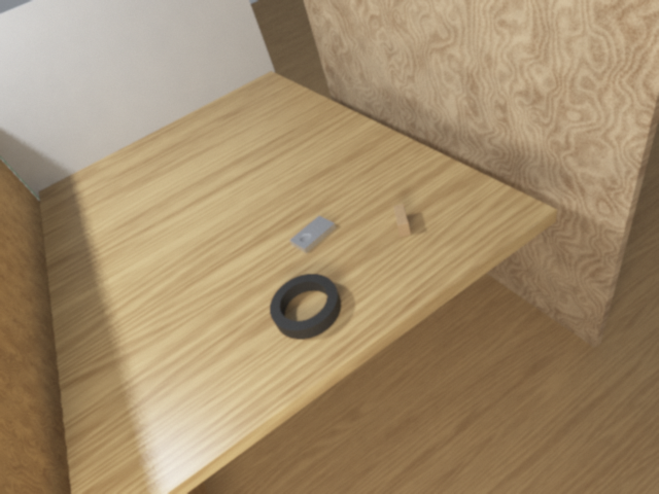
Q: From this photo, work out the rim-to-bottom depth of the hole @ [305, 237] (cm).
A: 0.5
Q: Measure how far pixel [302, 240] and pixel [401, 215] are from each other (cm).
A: 18.5
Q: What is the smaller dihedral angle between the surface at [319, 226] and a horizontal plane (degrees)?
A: 1
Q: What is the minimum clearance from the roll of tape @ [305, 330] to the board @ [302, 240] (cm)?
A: 7.4
